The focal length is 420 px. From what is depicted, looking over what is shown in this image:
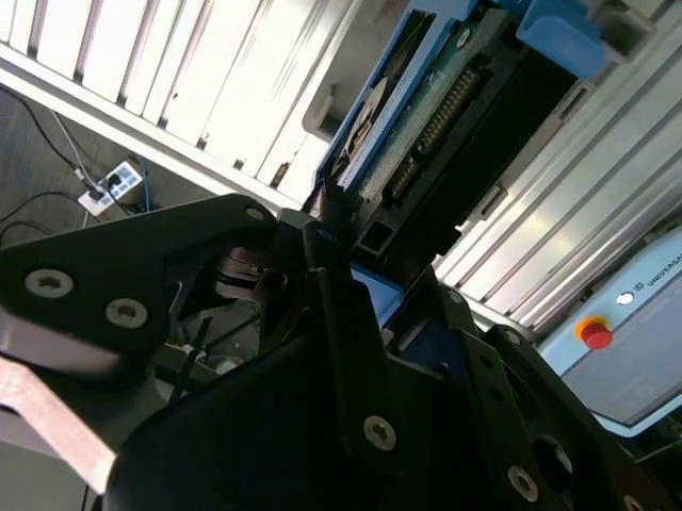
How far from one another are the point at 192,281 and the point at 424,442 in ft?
0.20

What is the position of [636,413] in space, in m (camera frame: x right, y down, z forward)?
(0.397, 0.214, 0.557)

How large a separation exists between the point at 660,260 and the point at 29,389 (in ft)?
1.71

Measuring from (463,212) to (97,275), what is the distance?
9.1 cm

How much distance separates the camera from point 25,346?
0.202 ft

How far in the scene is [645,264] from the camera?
0.43m

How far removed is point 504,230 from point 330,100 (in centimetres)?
23.2

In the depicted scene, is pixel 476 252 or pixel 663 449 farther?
pixel 663 449

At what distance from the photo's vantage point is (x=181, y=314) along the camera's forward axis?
95 millimetres

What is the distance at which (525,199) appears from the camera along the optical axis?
436 mm

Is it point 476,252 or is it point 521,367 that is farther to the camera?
point 476,252

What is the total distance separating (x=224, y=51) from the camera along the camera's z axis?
36.9cm

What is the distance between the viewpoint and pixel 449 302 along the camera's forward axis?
4.83 inches

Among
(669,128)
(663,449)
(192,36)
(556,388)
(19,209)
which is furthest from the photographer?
(663,449)

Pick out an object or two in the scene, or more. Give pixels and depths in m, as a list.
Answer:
- disk (426, 118): 0.112 m

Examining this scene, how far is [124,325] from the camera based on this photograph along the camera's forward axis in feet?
0.22

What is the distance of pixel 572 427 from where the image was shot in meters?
0.10

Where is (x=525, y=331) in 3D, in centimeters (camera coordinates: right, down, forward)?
(23.5, 9.8, 52.9)
